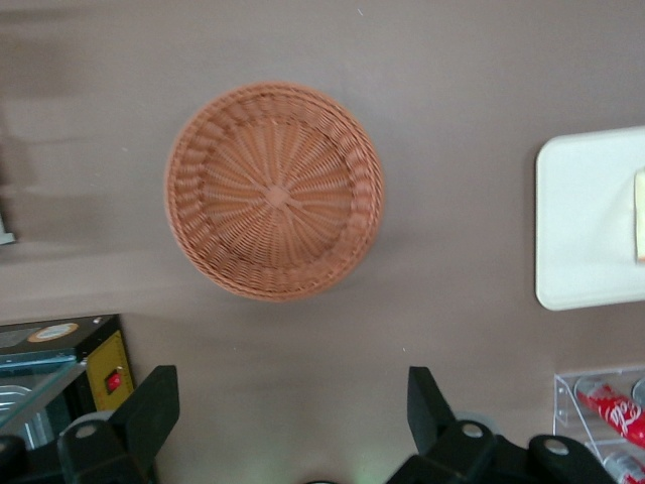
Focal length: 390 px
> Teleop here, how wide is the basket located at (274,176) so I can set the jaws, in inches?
11.4 inches
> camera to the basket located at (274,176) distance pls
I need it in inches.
22.2 inches
